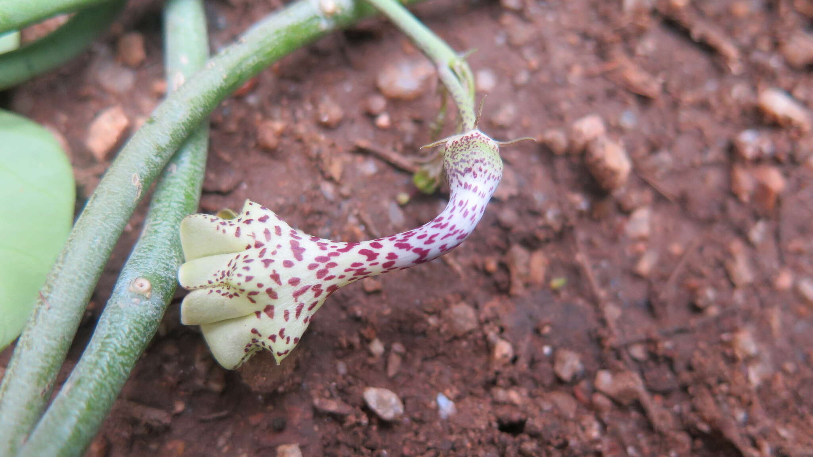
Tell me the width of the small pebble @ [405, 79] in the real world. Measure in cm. Best guess: 0.7 centimeters.
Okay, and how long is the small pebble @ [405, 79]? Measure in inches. 0.4 inches or so.
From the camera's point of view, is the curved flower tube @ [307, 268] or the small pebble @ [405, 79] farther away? The small pebble is more distant.
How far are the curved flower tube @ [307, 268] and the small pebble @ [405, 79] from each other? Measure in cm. ~4.8 centimeters
